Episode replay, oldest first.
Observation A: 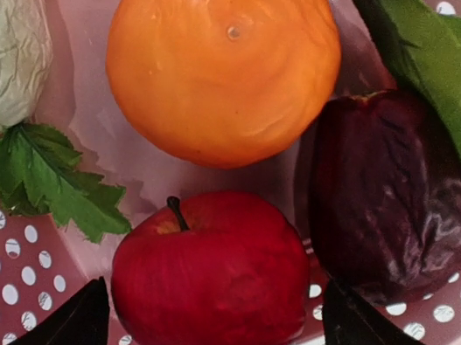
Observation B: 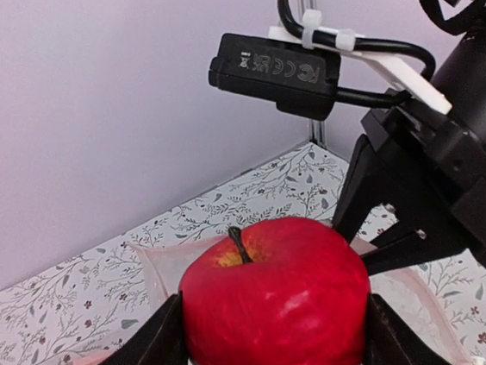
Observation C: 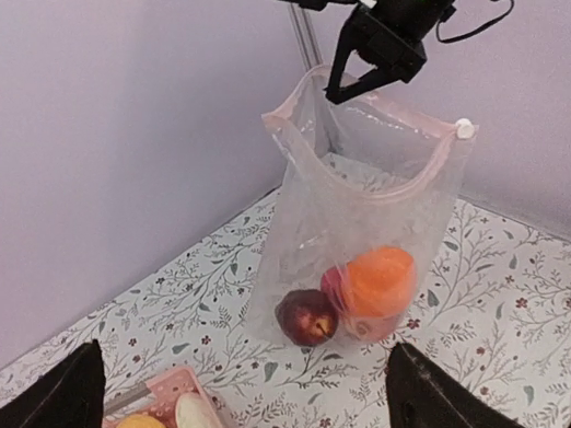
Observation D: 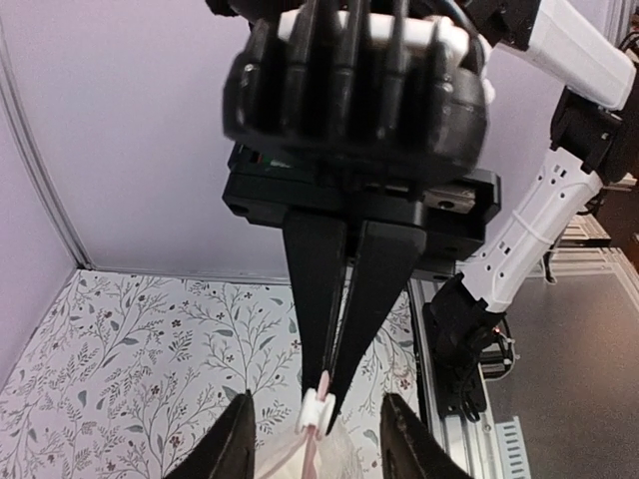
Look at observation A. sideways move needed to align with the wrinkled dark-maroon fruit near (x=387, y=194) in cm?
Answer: 5.1 cm to the right to line up with the wrinkled dark-maroon fruit near (x=387, y=194).
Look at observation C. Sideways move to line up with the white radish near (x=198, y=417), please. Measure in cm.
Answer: 5.6 cm to the left, roughly.
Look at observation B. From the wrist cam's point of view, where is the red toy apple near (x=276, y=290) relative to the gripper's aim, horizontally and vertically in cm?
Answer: That's 0.0 cm to the right and 2.3 cm up.
